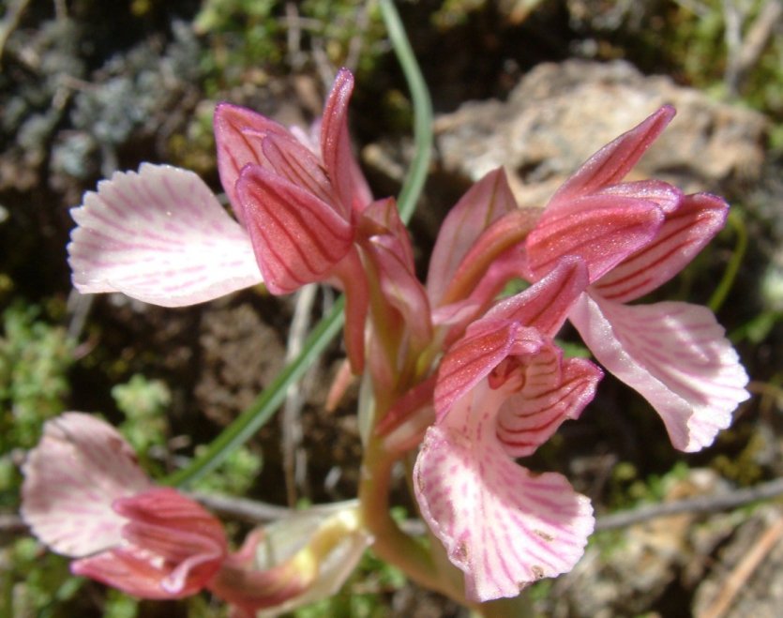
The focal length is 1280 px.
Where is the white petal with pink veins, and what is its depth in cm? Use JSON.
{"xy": [496, 505], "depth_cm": 11.5}
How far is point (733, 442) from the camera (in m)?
0.211
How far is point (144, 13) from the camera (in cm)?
20.4
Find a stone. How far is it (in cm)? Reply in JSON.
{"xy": [593, 122], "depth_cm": 19.9}
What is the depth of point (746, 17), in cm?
22.6
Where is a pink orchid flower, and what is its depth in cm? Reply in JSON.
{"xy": [633, 270], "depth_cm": 12.4}
